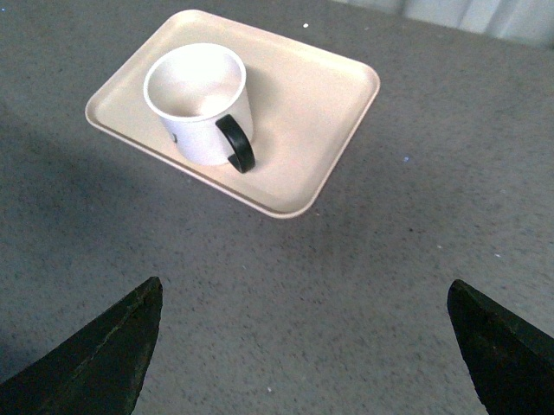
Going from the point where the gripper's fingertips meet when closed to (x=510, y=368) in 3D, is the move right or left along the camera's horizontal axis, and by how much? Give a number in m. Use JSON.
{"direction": "right", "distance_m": 0.044}

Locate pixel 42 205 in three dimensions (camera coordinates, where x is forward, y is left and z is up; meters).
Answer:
(0.373, 0.256, 0.007)

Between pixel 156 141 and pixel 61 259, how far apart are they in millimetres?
160

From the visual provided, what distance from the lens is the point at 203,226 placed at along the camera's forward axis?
1.127 ft

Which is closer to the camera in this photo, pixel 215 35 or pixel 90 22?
pixel 215 35

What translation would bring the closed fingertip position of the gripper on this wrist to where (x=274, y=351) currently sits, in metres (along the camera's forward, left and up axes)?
(0.189, 0.010, -0.096)

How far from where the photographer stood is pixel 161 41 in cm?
46.8

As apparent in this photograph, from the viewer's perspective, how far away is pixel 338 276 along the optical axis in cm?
31.1

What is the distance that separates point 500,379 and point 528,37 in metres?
0.483

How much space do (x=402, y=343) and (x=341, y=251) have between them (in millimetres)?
92

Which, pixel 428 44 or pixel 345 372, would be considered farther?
pixel 428 44

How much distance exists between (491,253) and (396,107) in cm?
18.2

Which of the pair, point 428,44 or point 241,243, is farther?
point 428,44

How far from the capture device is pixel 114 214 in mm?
360

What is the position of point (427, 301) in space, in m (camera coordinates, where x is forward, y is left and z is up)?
(0.295, -0.129, -0.077)

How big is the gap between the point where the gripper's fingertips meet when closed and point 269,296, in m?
0.217

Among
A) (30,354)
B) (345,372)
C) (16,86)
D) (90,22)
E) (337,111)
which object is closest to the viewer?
(345,372)

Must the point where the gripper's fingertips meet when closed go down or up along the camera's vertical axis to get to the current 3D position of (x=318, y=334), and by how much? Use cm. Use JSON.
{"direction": "down", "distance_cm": 8.2}

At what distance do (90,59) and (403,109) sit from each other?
0.416 metres

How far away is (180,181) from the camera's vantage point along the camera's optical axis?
368 millimetres

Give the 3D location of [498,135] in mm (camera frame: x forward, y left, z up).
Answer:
(355, -229, 79)

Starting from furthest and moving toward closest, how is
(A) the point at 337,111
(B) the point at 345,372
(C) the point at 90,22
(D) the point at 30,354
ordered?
(C) the point at 90,22
(A) the point at 337,111
(D) the point at 30,354
(B) the point at 345,372

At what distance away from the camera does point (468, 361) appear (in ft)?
0.296

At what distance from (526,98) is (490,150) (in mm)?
84

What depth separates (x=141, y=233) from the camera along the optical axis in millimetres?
347

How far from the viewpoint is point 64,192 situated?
0.378 metres

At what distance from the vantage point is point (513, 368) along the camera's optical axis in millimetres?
75
